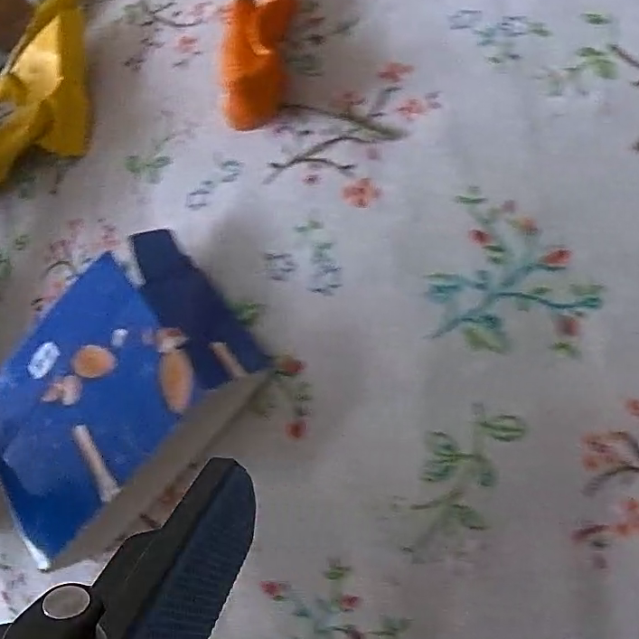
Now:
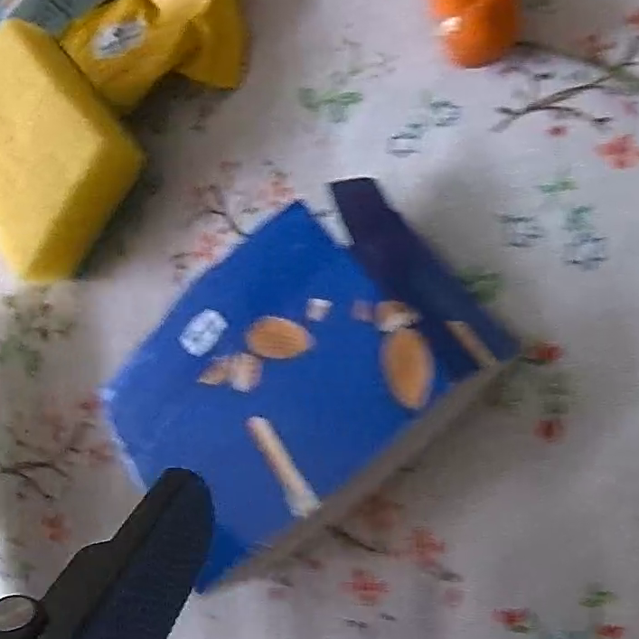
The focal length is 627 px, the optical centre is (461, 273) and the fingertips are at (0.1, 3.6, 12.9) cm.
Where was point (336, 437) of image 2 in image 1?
[129, 438]
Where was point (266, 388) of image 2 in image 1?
[84, 402]
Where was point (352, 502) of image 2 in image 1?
[155, 493]
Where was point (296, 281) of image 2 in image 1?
[107, 316]
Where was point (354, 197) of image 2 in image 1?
[151, 245]
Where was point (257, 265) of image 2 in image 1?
[81, 304]
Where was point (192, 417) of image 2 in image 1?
[38, 428]
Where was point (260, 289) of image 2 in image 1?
[83, 324]
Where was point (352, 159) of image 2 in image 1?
[162, 213]
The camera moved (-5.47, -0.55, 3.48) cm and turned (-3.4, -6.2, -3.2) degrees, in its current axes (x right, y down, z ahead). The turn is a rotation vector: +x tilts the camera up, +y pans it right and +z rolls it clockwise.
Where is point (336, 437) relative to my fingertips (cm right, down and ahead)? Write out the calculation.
In image 1: (129, 438)
Lens distortion: too large to triangulate
Estimated depth ~ 13.8 cm
Right of the camera ~ -2.9 cm
Down from the camera ~ 3.7 cm
From the fingertips = (right, down, depth) - fingertips = (-2.9, 3.7, 13.8) - (0.1, 3.6, 12.9) = (-3.0, 0.1, 0.9) cm
Between the fingers? maybe
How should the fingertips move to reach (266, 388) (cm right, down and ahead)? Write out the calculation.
In image 1: (84, 402)
Lens distortion: too large to triangulate
Estimated depth ~ 14.6 cm
Right of the camera ~ -4.8 cm
Down from the camera ~ 2.8 cm
From the fingertips = (right, down, depth) - fingertips = (-4.8, 2.8, 14.6) - (0.1, 3.6, 12.9) = (-4.9, -0.8, 1.7) cm
Between the fingers? no
